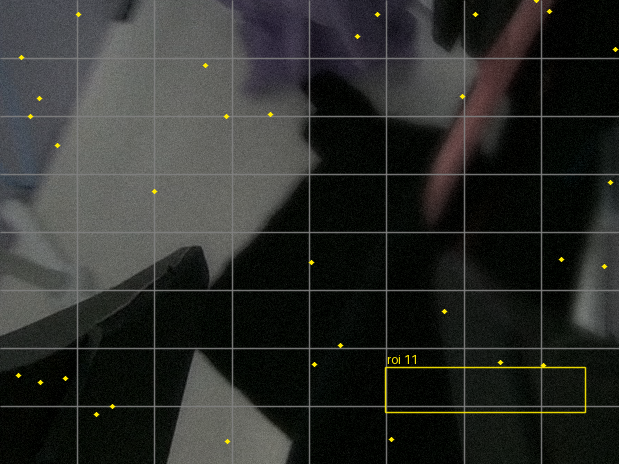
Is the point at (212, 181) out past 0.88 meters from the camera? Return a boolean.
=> false
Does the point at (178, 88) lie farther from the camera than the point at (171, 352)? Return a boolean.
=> true
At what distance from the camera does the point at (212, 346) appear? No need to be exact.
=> Maybe 0.60 meters.
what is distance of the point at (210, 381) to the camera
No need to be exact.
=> Approximately 0.59 meters.
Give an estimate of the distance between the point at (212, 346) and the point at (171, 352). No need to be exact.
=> That's roughly 0.49 meters.
